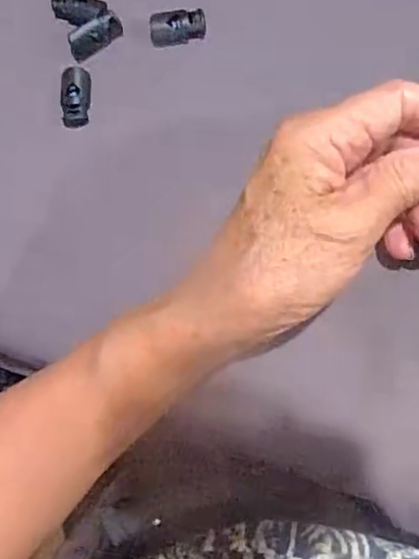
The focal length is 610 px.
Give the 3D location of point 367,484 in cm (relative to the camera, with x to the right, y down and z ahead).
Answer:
(7.2, 9.3, 27.6)

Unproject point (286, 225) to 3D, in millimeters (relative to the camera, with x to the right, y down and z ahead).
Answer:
(28, -20, 223)

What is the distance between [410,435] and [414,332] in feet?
0.15

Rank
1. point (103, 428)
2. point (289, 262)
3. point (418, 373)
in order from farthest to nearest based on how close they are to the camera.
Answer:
point (418, 373), point (103, 428), point (289, 262)

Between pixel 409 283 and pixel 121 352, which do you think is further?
pixel 409 283

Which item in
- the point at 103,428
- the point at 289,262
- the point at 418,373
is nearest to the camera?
the point at 289,262

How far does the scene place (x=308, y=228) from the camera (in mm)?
221

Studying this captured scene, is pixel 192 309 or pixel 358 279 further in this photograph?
pixel 358 279

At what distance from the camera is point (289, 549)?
29.6 centimetres

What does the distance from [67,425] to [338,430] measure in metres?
0.12

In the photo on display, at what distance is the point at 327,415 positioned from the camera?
28.4 cm

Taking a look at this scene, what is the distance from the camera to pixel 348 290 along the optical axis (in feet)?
0.94

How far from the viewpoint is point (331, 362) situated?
0.29 meters

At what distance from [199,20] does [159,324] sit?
16.9 centimetres

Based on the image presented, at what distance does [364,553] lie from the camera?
286mm

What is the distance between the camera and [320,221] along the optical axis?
8.68 inches

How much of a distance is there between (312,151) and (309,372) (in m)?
0.11

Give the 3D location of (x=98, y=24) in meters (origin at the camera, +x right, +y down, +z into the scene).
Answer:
(-0.057, -0.130, 0.311)

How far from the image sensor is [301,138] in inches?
8.96

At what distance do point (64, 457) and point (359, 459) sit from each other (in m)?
0.13

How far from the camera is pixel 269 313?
0.741ft

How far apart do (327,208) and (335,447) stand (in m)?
0.12

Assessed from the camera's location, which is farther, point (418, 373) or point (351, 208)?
point (418, 373)
